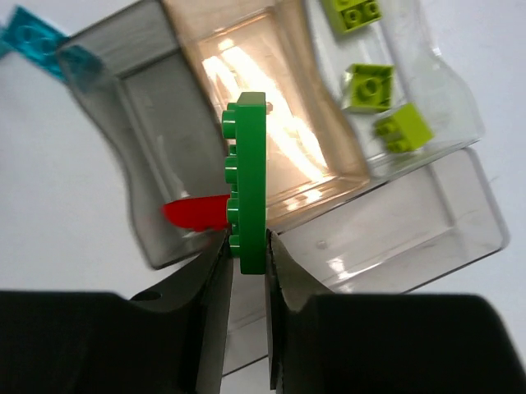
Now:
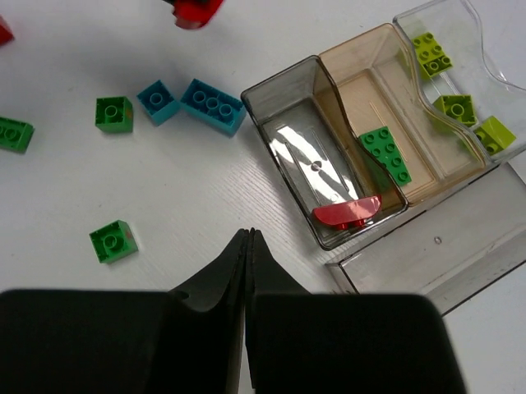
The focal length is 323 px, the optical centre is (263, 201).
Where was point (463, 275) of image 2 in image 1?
[342, 285]
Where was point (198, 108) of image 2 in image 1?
[26, 52]
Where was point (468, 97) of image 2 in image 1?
[389, 69]
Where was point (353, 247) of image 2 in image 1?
hidden
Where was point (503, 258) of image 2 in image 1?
[391, 271]
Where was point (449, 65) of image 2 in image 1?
[378, 15]
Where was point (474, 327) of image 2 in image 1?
hidden
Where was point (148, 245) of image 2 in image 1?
out of view
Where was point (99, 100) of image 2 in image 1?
out of view
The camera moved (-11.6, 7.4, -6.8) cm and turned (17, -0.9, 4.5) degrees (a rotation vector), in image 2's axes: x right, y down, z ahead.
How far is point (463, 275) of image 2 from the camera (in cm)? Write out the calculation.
In image 1: (342, 285)
Lens distortion: small
With the camera's turn undone = (342, 285) rotated by (-17, 0.9, -4.5) degrees = (370, 392)
Parallax in y = 392 − 275 = 117 px
Pixels from centre = 392 − 201 = 191 px
Depth = (focal length × move down − pixels from centre × move ahead) ÷ parallax = (323 × 7.4 − 191 × (-6.8)) ÷ 117 = (2390.2 − (-1298.8)) ÷ 117 = 3689 ÷ 117 = 31.5 cm
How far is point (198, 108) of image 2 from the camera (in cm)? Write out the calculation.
In image 1: (26, 52)
Lens distortion: small
With the camera's turn undone = (26, 52) rotated by (-17, 0.9, -4.5) degrees = (45, 174)
Parallax in x = 45 − 198 = -153 px
Pixels from centre = 45 − 263 = -218 px
Depth = (focal length × move right − pixels from centre × move ahead) ÷ parallax = (323 × (-11.6) − (-218) × (-6.8)) ÷ (-153) = (-3746.8 − 1482.4) ÷ (-153) = -5229.2 ÷ (-153) = 34.2 cm
